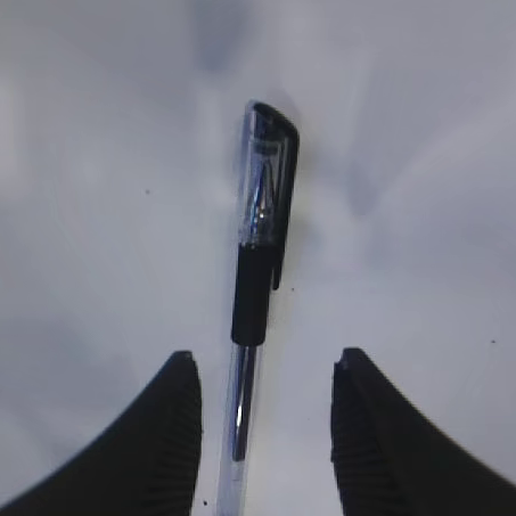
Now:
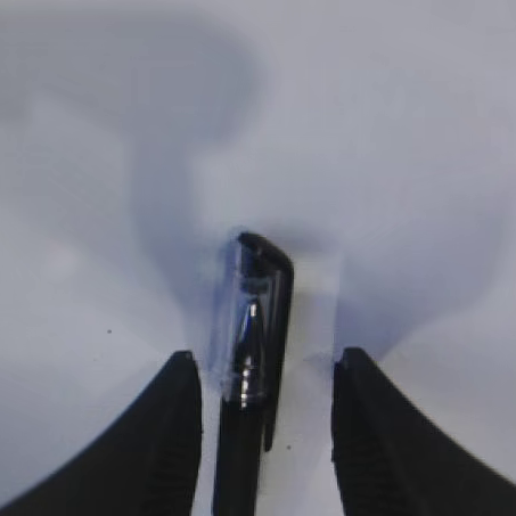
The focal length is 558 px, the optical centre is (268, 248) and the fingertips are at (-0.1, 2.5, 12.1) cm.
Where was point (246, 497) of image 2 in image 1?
[258, 323]
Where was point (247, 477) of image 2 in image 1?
[260, 305]
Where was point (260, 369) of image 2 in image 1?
[269, 219]
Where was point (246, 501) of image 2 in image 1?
[258, 326]
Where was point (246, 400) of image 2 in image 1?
[258, 243]
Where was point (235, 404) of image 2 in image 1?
[250, 246]
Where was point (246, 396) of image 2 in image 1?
[258, 240]
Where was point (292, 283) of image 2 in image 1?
[297, 148]
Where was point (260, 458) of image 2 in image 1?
[269, 294]
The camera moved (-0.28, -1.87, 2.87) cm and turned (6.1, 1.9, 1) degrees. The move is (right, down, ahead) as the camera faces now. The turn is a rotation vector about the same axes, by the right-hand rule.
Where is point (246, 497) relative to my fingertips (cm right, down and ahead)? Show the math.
Same point in image 1: (258, 323)
Lens distortion: small
Without the rotation = (258, 323) rotated by (-6.1, -1.9, -1) degrees = (241, 385)
Shift in y = 385 − 497 = -112 px
Pixels from centre = 385 − 248 = 137 px
Depth = (focal length × move down − pixels from centre × move ahead) ÷ shift = (558 × (-1.87) − 137 × 2.87) ÷ (-112) = (-1043.46 − 393.19) ÷ (-112) = -1436.65 ÷ (-112) = 12.8 cm
Right of the camera = (x − centre x) × depth ÷ focal length = (246 − 268) × 12.8 ÷ 558 = -0.5 cm
Down from the camera = (y − centre y) × depth ÷ focal length = (497 − 248) × 12.8 ÷ 558 = 5.7 cm
From the fingertips = (right, down, depth) − fingertips = (-0.5, 5.7, 12.8) − (-0.1, 2.5, 12.1) = (-0.4, 3.2, 0.7) cm
If I closed now, would that point be between the fingertips? no
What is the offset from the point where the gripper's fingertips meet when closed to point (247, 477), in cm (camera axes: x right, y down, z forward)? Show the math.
Same point in image 1: (260, 305)
Lens distortion: small
Without the rotation = (260, 305) rotated by (-6.1, -1.9, -1) degrees = (243, 366)
Shift in y = 366 − 477 = -111 px
Pixels from centre = 366 − 248 = 118 px
Depth = (focal length × move down − pixels from centre × move ahead) ÷ shift = (558 × (-1.87) − 118 × 2.87) ÷ (-111) = (-1043.46 − 338.66) ÷ (-111) = -1382.12 ÷ (-111) = 12.5 cm
Right of the camera = (x − centre x) × depth ÷ focal length = (247 − 268) × 12.5 ÷ 558 = -0.5 cm
Down from the camera = (y − centre y) × depth ÷ focal length = (477 − 248) × 12.5 ÷ 558 = 5.1 cm
From the fingertips = (right, down, depth) − fingertips = (-0.5, 5.1, 12.5) − (-0.1, 2.5, 12.1) = (-0.4, 2.6, 0.4) cm
If I closed now, would that point be between the fingertips? no
